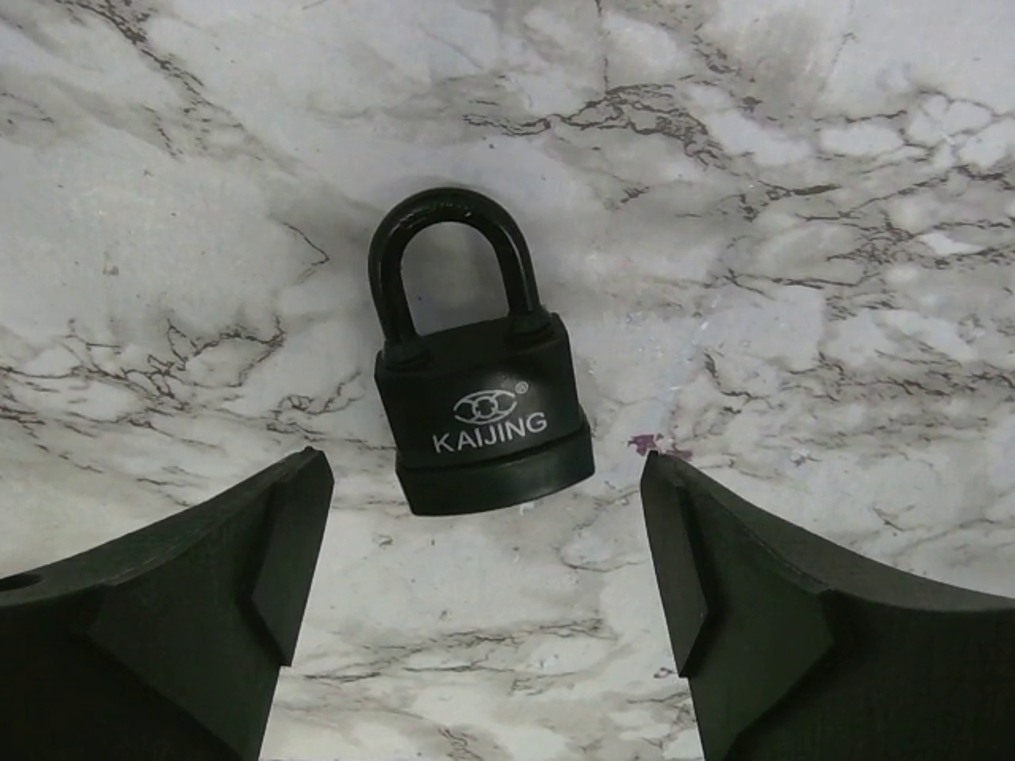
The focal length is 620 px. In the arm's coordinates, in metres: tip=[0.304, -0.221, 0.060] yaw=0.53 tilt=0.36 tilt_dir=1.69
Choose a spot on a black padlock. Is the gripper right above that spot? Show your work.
Black padlock: pixel (487, 420)
Going straight down, the gripper lands at: (476, 420)
Gap right in the picture ≈ 0.003 m
Gap up in the picture ≈ -0.001 m
Picture right, in the arm's axes = (cos(yaw), sin(yaw)) = (cos(0.53), sin(0.53)) = (0.863, 0.506)
Picture up, in the arm's axes = (-sin(yaw), cos(yaw)) = (-0.506, 0.863)
Move = gap right × picture right + gap up × picture up = 0.003 × (0.863, 0.506) + (-0.001) × (-0.506, 0.863) = (0.003, 0.001) m
Target = tip + move = (0.304, -0.221) + (0.003, 0.001) = (0.307, -0.220) m
Length of the move = √(0.003² + 0.001²) = 0.003 m
Lined up (within 0.02 m)? 0.003 < 0.02, so yes
